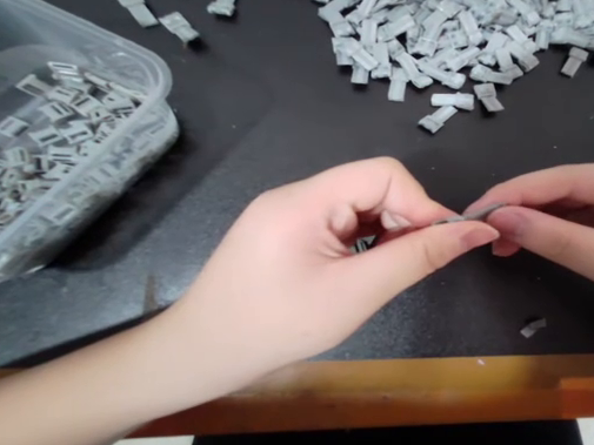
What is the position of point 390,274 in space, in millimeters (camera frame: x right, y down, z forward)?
(28, 22, 114)

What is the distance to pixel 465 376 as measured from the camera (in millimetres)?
196

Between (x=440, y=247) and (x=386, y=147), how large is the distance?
123mm

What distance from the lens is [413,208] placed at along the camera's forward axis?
4.80 inches

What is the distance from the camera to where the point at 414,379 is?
0.202 m

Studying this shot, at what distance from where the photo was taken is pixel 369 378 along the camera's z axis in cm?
20.6

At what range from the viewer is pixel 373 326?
210 mm

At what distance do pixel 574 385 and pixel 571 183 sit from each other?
0.573ft

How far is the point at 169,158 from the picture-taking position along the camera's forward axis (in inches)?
9.55

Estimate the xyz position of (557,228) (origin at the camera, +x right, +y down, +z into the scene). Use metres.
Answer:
(0.084, 0.004, 0.103)

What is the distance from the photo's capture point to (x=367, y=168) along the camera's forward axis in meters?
0.119

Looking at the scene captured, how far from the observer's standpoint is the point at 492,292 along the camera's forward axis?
0.638 feet

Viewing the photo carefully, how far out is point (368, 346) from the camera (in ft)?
0.693

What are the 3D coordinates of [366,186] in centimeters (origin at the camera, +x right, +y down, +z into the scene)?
(2.2, -1.5, 11.7)
